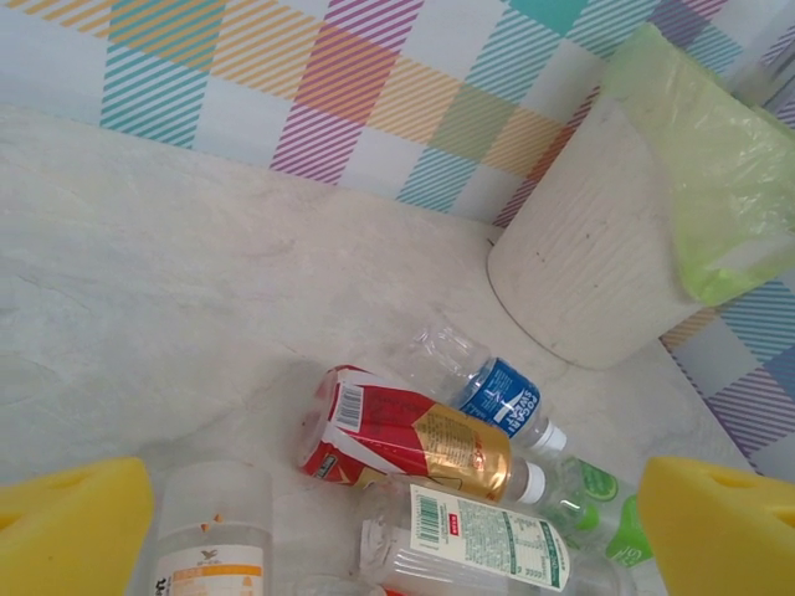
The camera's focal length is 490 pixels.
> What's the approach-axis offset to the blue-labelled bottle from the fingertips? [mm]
263 mm
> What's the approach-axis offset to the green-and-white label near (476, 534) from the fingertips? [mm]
126 mm
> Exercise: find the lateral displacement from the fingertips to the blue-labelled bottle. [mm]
47 mm to the right
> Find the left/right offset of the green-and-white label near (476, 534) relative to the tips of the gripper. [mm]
50 mm to the right
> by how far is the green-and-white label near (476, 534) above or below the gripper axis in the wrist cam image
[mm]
175 mm down
